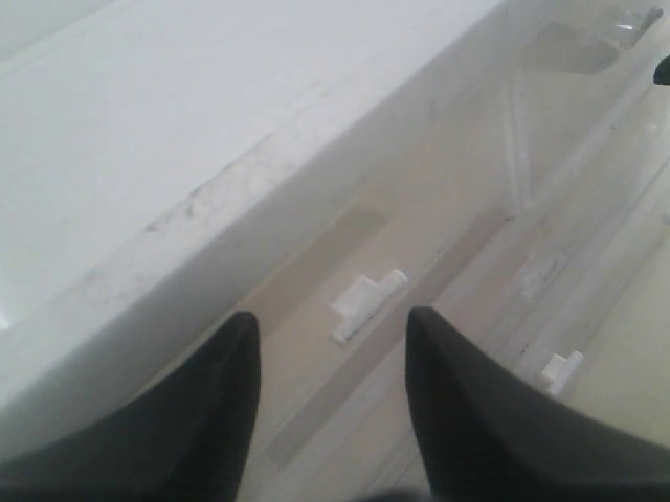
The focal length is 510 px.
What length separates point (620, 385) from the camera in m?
0.29

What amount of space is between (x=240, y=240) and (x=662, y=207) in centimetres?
33.4

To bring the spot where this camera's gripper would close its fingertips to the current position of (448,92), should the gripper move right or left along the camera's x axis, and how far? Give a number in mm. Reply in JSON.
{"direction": "right", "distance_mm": 30}

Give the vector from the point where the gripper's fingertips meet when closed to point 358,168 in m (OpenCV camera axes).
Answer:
(0.005, -0.046, 0.008)

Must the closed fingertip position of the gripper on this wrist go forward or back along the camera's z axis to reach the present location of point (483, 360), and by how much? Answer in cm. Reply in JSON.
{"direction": "back", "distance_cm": 2.8}

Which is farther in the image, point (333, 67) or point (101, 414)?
point (333, 67)

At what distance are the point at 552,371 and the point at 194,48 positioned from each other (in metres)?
0.25

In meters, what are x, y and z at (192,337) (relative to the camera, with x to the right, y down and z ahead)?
(-0.029, 0.023, 0.107)

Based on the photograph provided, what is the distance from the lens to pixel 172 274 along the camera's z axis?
101mm

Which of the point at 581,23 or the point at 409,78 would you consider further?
the point at 581,23

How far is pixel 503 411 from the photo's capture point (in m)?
0.07

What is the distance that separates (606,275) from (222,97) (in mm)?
254

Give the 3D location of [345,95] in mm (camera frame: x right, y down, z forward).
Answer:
(3, -33, 130)

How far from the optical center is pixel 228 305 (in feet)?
0.37

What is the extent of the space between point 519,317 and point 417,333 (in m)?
0.17

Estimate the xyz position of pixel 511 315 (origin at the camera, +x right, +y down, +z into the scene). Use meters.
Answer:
(0.086, 0.042, 0.249)

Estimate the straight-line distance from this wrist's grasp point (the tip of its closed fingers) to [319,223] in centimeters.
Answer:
3.4

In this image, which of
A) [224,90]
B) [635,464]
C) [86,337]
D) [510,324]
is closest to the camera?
[635,464]

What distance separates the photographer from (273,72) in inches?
7.06

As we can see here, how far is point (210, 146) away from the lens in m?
0.16

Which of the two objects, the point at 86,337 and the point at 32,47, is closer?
the point at 86,337

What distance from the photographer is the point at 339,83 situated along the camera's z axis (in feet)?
0.44

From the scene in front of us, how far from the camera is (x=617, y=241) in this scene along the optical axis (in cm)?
31.4

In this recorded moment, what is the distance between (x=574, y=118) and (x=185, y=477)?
22.3 cm

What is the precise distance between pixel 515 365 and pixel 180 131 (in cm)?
20.2

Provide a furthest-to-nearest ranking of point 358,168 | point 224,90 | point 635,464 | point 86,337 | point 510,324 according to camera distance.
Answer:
1. point 510,324
2. point 224,90
3. point 358,168
4. point 86,337
5. point 635,464

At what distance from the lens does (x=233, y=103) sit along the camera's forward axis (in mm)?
172
